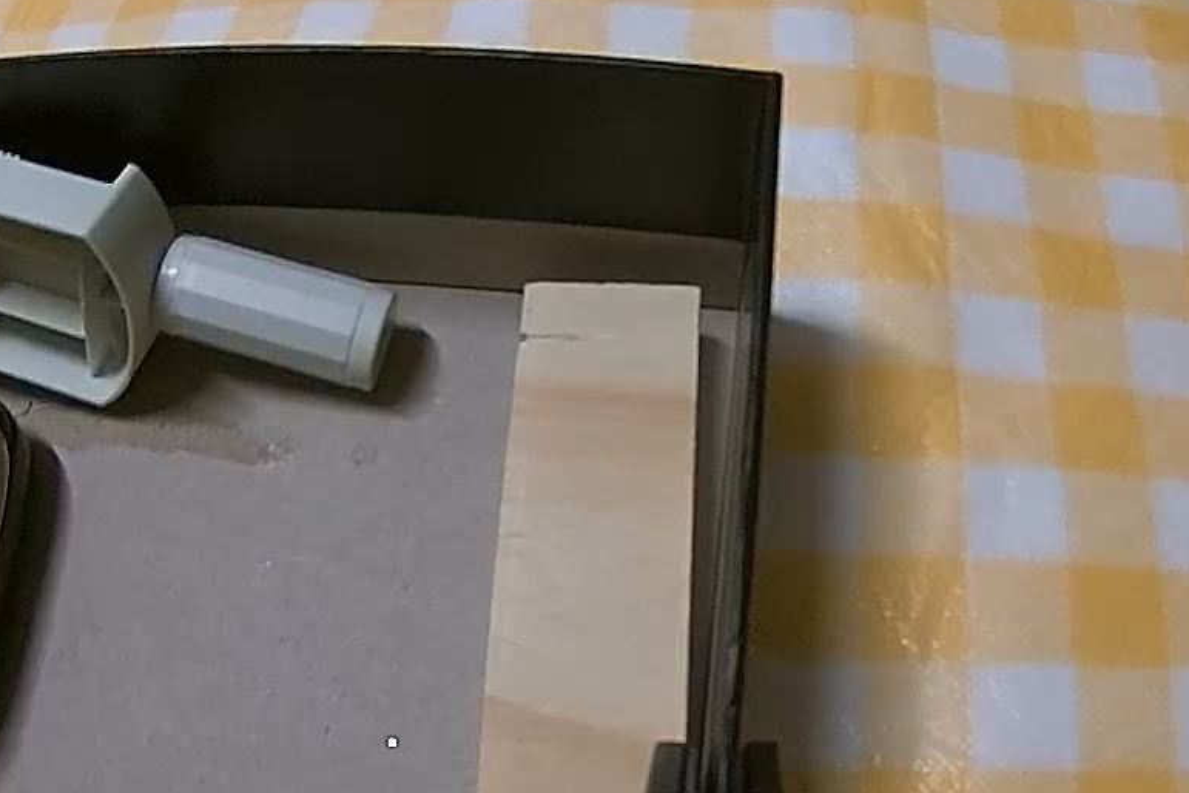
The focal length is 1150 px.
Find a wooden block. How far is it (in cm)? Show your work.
Location: (600, 468)
Endpoints: (497, 551), (689, 560)
Size in the image = sqrt((689 - 497)^2 + (560 - 551)^2) = 192 px
True size ≈ 3.2 cm
Distance from the camera = focal length * true size / size in the image = 1150 * 3.2 / 192 = 19.2 cm
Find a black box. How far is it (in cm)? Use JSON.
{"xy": [463, 176], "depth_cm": 19.5}
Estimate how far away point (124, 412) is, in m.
0.210
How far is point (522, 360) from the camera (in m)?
0.202
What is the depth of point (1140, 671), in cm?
20.3
